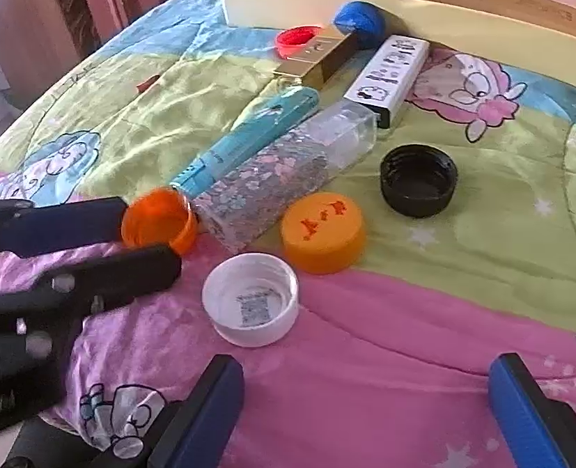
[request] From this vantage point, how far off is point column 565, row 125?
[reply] 17.9 centimeters
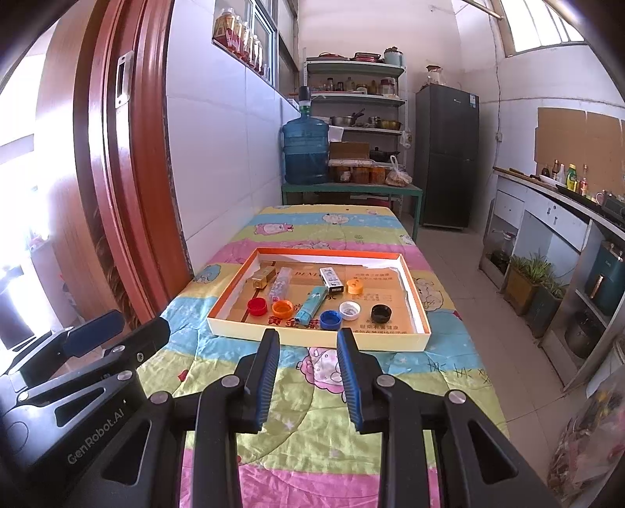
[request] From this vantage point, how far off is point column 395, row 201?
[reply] 219.8 centimeters
